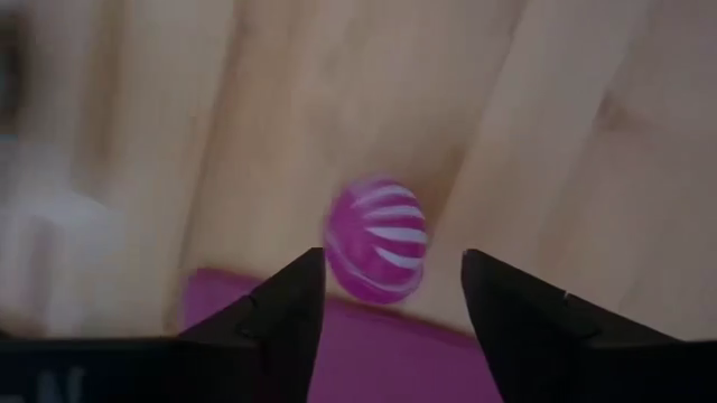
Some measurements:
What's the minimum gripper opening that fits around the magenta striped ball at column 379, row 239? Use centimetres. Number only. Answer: 4.6
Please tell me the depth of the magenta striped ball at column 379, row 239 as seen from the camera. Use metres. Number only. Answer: 0.153
